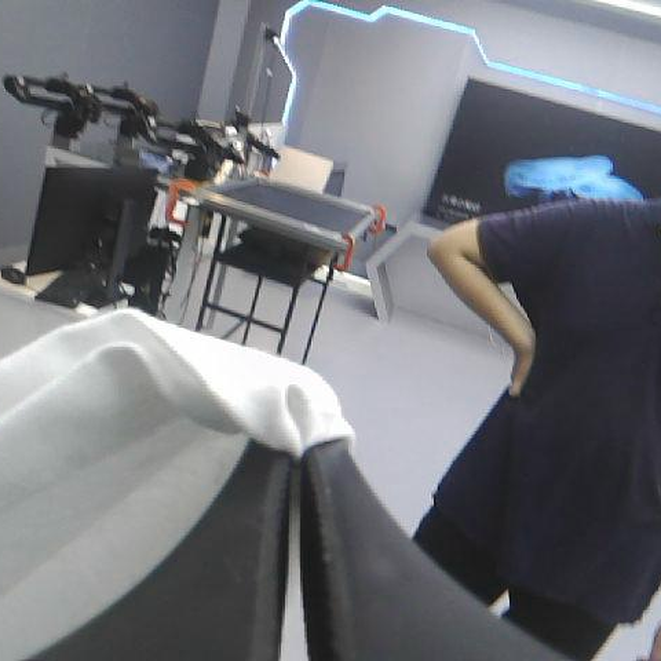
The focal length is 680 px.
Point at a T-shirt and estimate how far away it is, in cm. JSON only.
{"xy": [572, 481], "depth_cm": 122.0}
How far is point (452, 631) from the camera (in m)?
0.064
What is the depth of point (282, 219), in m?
2.422
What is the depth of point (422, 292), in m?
4.626
